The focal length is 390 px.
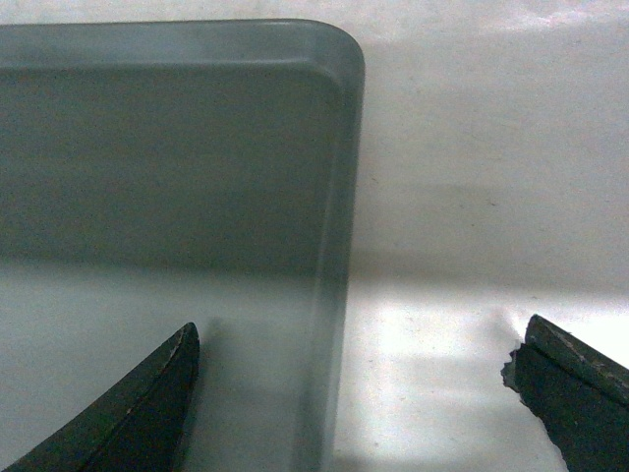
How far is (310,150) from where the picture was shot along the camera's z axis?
0.471 ft

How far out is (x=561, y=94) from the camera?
15.2cm

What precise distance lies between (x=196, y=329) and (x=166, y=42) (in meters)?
0.147

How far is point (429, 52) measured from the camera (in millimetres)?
171

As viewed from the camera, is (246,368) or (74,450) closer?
(74,450)

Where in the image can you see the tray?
(168,147)

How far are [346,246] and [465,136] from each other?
0.066 m

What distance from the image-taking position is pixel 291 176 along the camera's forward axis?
0.138 meters

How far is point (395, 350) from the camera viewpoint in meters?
0.106

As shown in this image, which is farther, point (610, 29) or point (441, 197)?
point (610, 29)

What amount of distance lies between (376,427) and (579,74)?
0.157m

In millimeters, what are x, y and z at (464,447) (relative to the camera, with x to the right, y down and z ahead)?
(34, 49, 94)

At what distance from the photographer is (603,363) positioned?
7.8 cm

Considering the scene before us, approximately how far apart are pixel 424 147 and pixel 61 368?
13.5 cm

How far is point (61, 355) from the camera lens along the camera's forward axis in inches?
4.34

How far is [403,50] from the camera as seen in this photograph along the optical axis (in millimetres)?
172

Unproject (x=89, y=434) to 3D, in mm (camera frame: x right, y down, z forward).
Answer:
(-39, 32, 65)

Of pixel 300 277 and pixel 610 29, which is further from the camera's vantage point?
pixel 610 29
